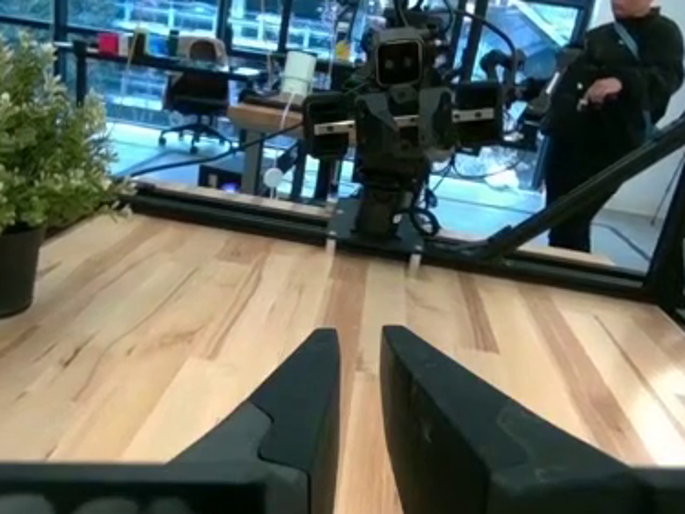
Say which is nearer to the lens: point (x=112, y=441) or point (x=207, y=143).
point (x=112, y=441)
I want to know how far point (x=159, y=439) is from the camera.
0.366 m
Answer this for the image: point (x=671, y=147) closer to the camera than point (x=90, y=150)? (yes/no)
no
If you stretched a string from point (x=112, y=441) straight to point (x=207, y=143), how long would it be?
3.542 m
